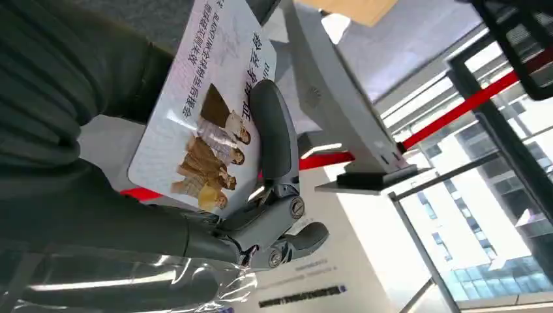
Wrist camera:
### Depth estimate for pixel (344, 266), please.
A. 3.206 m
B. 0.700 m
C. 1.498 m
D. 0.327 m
A

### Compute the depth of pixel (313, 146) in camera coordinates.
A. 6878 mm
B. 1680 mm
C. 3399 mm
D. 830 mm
C

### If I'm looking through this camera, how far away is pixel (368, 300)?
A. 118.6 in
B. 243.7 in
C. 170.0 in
A

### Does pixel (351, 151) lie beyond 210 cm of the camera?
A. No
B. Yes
A

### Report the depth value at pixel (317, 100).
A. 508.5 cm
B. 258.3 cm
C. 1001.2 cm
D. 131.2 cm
D

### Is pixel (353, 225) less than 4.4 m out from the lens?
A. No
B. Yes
B

